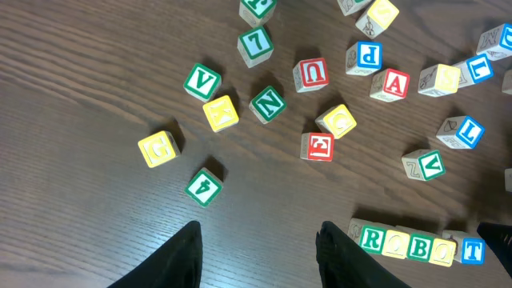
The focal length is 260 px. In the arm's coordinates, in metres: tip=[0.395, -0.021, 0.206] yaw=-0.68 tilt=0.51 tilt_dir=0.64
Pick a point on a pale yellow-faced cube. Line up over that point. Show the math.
Pale yellow-faced cube: at (337, 122)
Going straight down, the gripper lands at: (231, 178)
Offset right in the picture ≈ 0.114 m
Offset up in the picture ≈ 0.065 m
Picture right, in the arm's axes = (cos(yaw), sin(yaw)) = (cos(-0.68), sin(-0.68)) = (0.778, -0.629)
Picture up, in the arm's axes = (-sin(yaw), cos(yaw)) = (0.629, 0.778)
Move = offset right · picture right + offset up · picture up = 0.114 · (0.778, -0.629) + 0.065 · (0.629, 0.778) = (0.130, -0.021) m
Goal = tip + move = (0.395, -0.021) + (0.130, -0.021) = (0.525, -0.042) m
Distance to move = √(0.130² + (-0.021)²) = 0.132 m
Lined up before moving (within 0.02 m)? 0.132 ≥ 0.02, so no
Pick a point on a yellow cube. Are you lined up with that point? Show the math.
Yellow cube: at (219, 109)
Going straight down, the gripper lands at: (231, 178)
Offset right in the picture ≈ -0.015 m
Offset up in the picture ≈ 0.076 m
Picture right, in the arm's axes = (cos(yaw), sin(yaw)) = (cos(-0.68), sin(-0.68)) = (0.778, -0.629)
Picture up, in the arm's axes = (-sin(yaw), cos(yaw)) = (0.629, 0.778)
Move = offset right · picture right + offset up · picture up = -0.015 · (0.778, -0.629) + 0.076 · (0.629, 0.778) = (0.036, 0.069) m
Goal = tip + move = (0.395, -0.021) + (0.036, 0.069) = (0.431, 0.048) m
Distance to move = √(0.036² + 0.069²) = 0.078 m
Lined up (within 0.02 m)? 0.078 ≥ 0.02, so no
